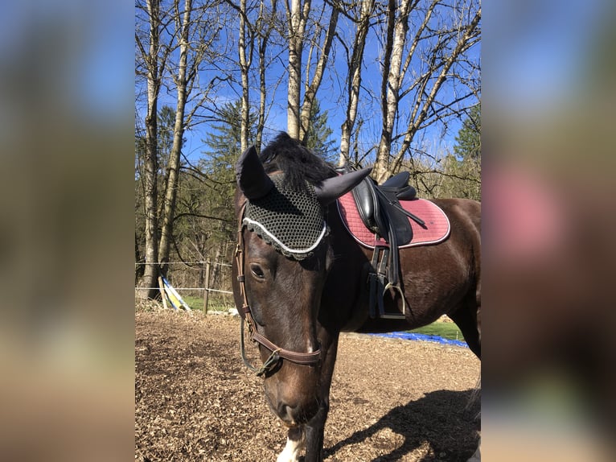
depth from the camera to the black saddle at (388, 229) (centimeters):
216
